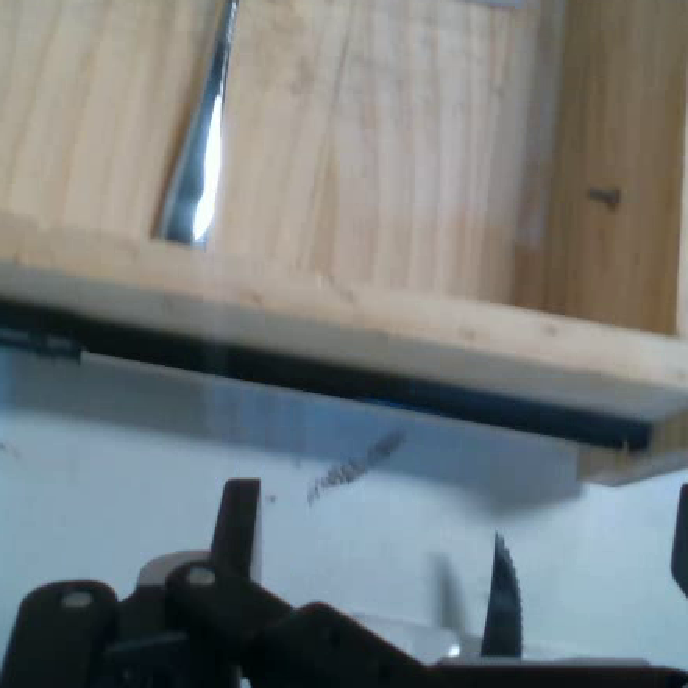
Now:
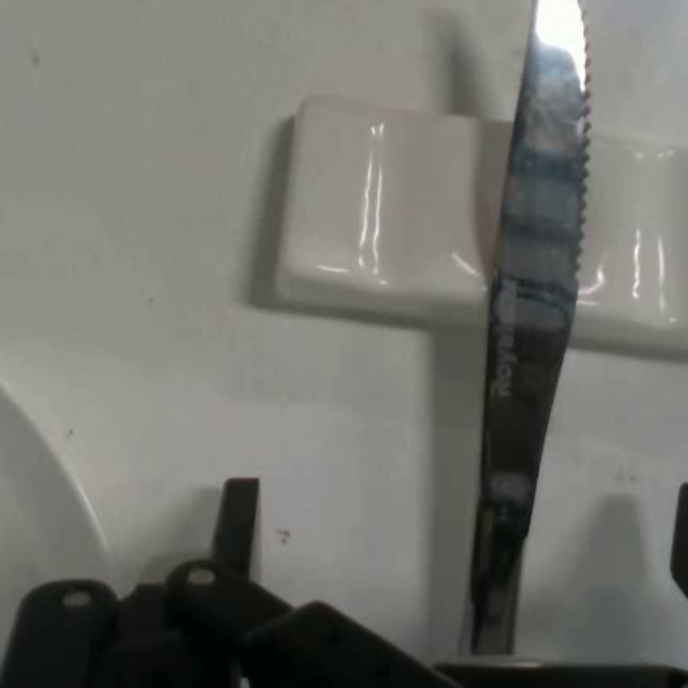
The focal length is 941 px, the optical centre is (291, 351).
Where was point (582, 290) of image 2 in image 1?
out of view
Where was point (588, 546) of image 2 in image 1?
out of view
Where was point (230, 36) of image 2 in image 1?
[304, 570]
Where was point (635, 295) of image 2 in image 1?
out of view
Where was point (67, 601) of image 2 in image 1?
on the gripper
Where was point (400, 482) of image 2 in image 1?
out of view
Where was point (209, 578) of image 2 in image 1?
on the gripper
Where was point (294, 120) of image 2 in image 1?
hidden
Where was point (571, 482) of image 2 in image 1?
out of view
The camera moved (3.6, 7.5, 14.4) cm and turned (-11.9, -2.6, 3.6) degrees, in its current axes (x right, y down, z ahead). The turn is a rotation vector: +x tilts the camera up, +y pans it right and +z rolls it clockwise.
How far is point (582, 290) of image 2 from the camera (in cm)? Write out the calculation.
Same point in image 1: out of view, so can't triangulate
Estimated depth ≈ 19.6 cm
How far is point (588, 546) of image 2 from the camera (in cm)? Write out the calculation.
Same point in image 1: out of view, so can't triangulate
Estimated depth ≈ 20.0 cm
